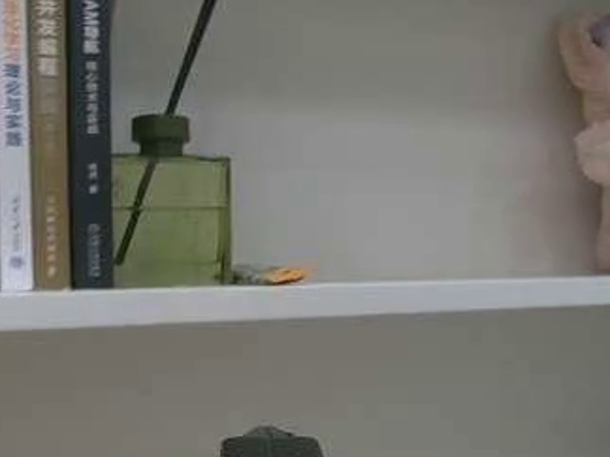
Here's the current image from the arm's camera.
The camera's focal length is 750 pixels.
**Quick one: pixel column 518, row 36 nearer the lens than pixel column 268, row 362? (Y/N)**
N.

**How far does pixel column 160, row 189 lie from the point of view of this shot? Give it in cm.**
49.8

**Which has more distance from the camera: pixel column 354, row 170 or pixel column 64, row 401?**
pixel column 354, row 170

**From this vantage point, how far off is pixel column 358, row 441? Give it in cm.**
69.8

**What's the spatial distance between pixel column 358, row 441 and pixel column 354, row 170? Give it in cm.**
25.7

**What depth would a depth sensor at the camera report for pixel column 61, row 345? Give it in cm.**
57.9

